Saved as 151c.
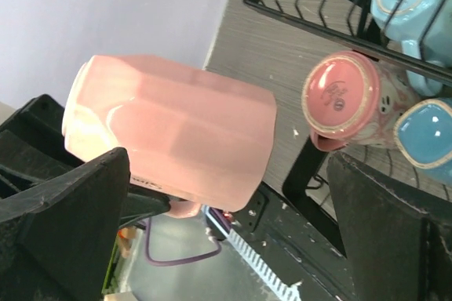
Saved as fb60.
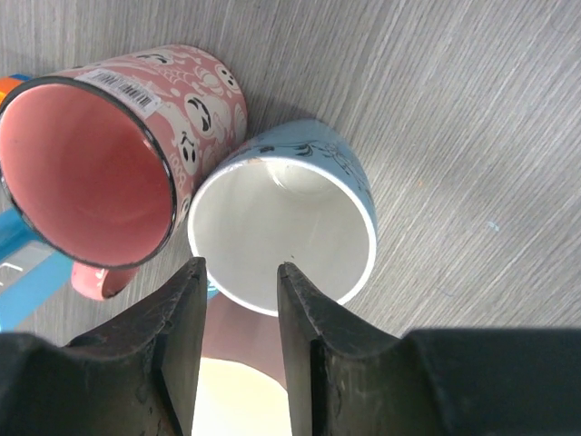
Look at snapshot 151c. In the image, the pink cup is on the right.
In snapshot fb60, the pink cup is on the left.
